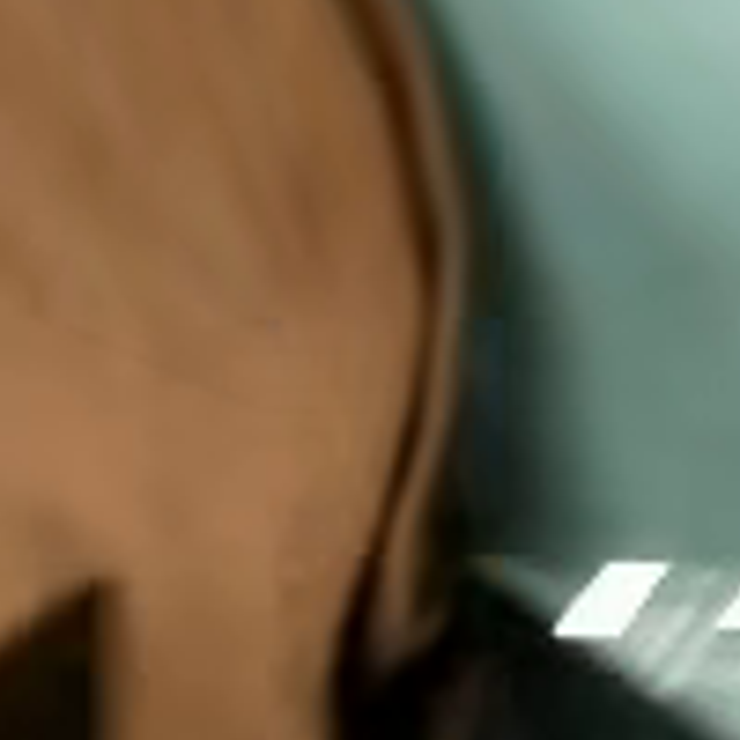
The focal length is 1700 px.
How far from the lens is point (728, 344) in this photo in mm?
155

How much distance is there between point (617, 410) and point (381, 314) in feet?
0.082

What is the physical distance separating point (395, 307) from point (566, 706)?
0.041 meters

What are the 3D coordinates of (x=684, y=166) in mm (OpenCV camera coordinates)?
(27, -17, 146)

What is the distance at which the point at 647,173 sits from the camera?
0.486 feet

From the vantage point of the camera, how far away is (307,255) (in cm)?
17.0

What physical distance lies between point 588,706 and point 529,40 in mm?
61

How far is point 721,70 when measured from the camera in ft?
0.453

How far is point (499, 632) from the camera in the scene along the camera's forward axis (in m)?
0.179

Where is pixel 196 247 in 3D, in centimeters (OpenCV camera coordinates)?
(-1.8, -1.3, 17.8)

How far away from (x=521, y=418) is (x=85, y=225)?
0.176 feet

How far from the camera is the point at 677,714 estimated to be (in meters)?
0.156

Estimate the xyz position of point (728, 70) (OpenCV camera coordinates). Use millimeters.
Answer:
(29, -24, 138)

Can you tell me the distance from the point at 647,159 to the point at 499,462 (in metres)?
0.040

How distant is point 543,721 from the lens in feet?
0.521

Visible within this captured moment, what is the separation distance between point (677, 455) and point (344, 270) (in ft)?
0.121

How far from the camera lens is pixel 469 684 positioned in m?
0.185

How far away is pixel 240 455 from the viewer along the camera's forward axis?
193 mm

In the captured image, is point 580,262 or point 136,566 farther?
point 136,566
